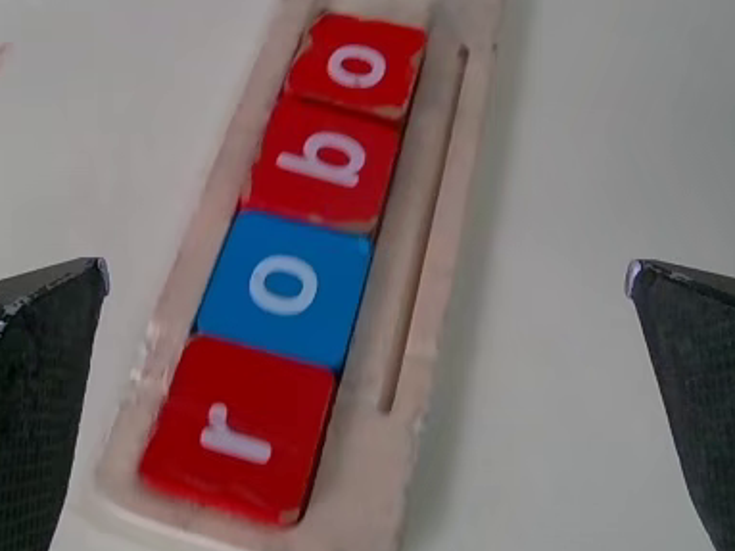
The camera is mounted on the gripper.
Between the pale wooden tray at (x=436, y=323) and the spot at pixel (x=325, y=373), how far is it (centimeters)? Straight line: 3 cm.
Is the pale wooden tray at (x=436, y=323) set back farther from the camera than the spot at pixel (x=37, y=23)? no
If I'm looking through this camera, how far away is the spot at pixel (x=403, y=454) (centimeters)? Close to 15 cm.
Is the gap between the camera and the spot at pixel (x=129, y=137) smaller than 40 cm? yes
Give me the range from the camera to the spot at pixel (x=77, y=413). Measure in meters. Roughly 0.09 m from the viewpoint.
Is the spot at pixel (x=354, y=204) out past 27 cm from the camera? no
